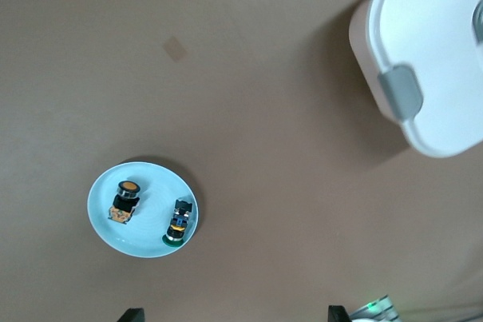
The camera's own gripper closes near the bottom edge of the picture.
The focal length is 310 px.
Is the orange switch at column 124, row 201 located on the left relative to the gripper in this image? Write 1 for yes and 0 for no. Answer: 1
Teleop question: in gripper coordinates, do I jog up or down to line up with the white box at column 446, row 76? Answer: up
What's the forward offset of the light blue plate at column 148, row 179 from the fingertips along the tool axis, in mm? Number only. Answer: 369
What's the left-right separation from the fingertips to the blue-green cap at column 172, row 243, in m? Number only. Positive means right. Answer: -0.143
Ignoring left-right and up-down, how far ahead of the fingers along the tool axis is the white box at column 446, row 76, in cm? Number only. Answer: 20.8
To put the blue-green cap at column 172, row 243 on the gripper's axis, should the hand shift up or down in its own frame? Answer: down
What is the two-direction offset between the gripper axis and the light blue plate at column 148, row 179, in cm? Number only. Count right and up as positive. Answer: (-17.7, 5.7)
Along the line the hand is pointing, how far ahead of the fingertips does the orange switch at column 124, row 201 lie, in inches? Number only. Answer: 13.7
